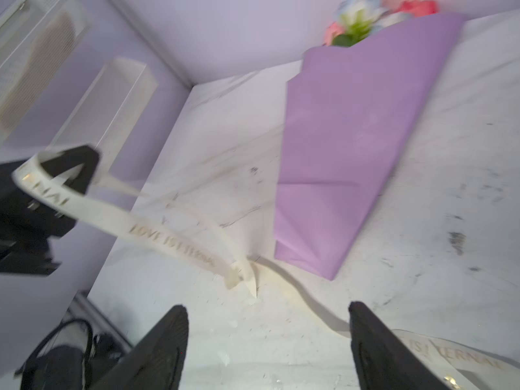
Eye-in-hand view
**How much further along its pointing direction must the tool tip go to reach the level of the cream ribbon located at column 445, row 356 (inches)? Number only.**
2.8

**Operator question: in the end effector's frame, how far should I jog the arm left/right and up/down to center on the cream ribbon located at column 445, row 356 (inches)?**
right by 7.8, then down by 6.7

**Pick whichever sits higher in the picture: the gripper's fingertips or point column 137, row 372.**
the gripper's fingertips

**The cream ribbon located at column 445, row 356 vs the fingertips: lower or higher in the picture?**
lower

